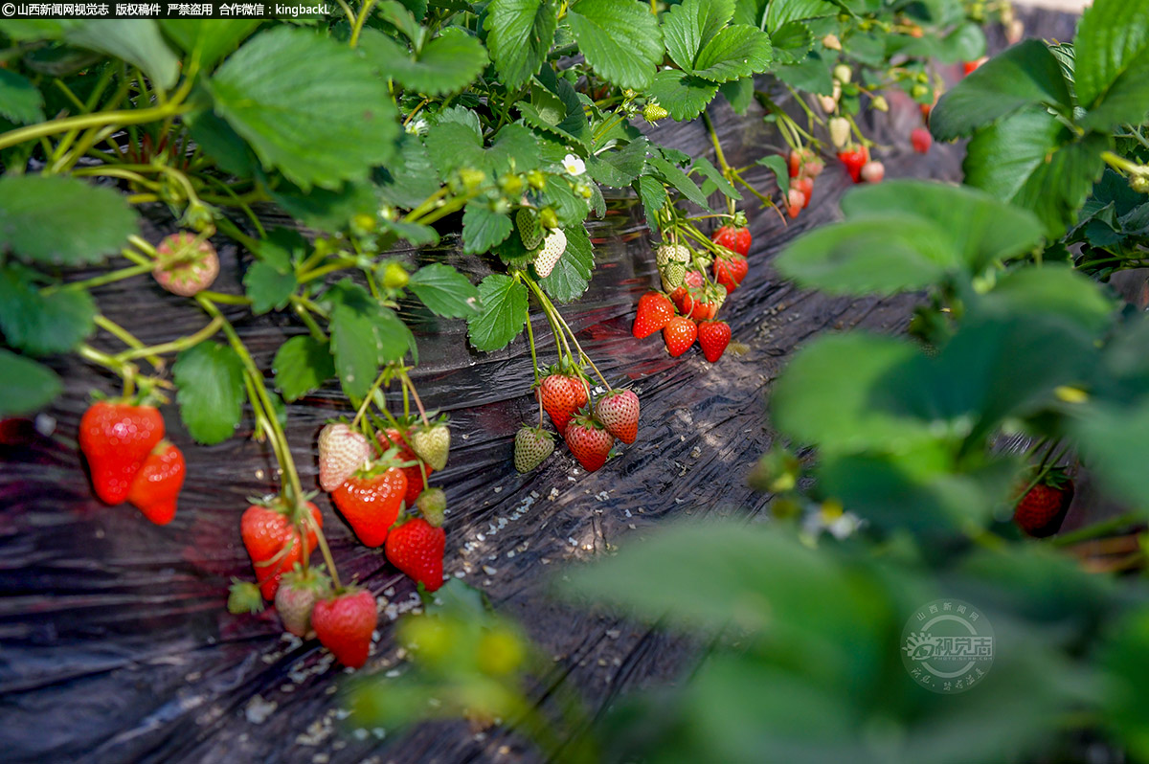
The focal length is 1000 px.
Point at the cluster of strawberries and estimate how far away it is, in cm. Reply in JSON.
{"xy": [576, 421], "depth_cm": 63.1}
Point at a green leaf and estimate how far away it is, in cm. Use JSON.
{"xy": [305, 107], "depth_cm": 39.8}
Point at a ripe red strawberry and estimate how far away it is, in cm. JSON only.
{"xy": [117, 444], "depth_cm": 43.5}
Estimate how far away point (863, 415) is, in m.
0.30
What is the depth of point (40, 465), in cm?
46.4
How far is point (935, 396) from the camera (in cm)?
30.4
